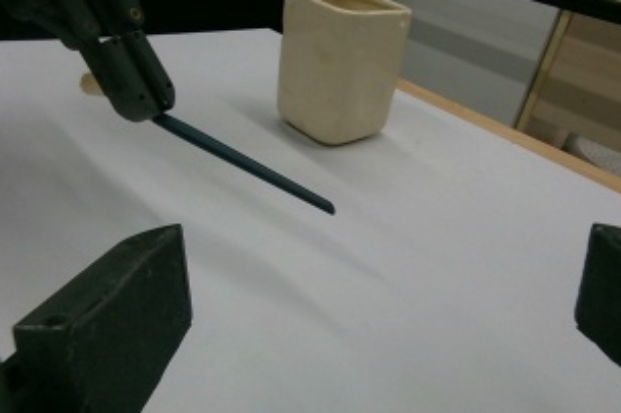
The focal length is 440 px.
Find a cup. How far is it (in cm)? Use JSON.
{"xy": [345, 25], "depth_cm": 30.4}
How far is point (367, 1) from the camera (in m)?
0.368
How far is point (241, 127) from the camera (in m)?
0.370
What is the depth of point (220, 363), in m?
0.185
